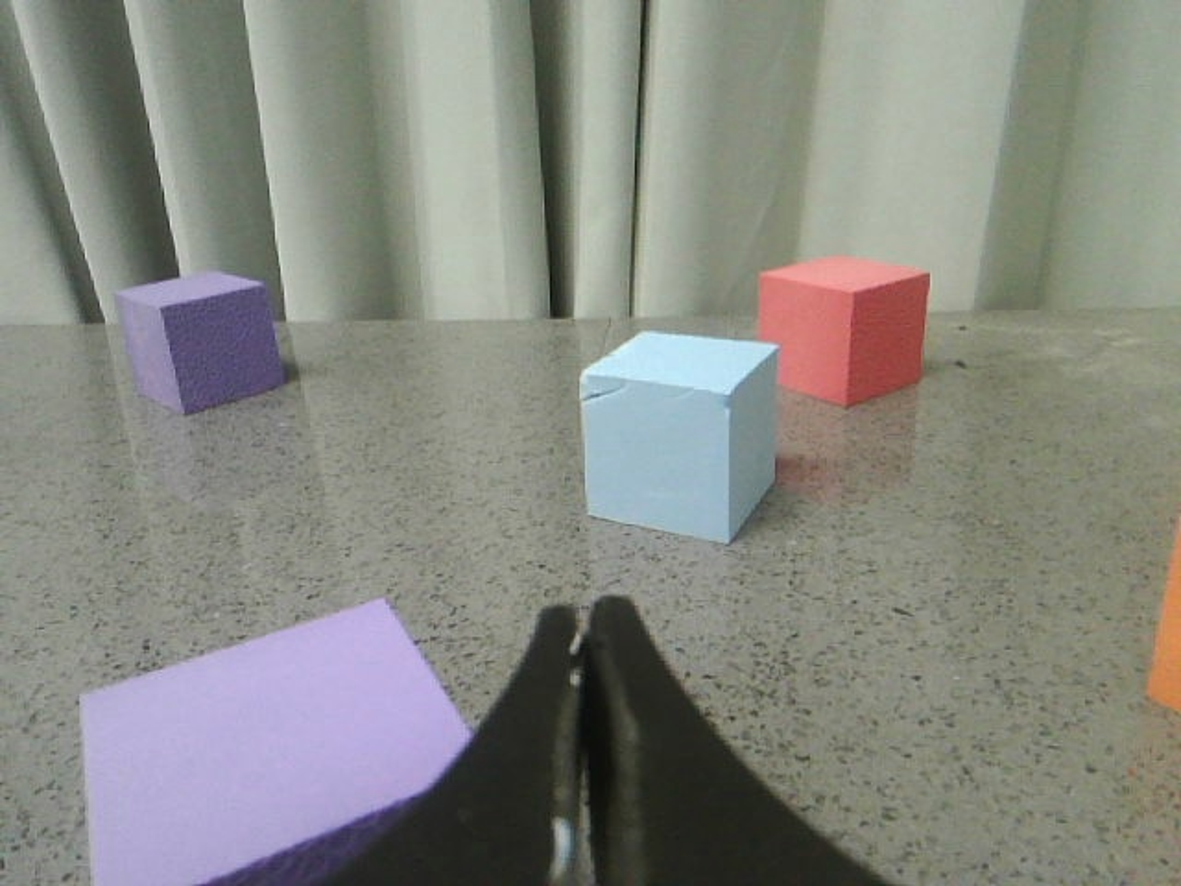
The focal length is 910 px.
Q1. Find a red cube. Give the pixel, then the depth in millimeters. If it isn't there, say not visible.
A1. (844, 327), 447 mm

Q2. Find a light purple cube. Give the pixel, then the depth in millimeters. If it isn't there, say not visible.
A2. (261, 741), 162 mm

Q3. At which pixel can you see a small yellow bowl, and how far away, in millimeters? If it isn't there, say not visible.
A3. not visible

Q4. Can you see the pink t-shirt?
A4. nope

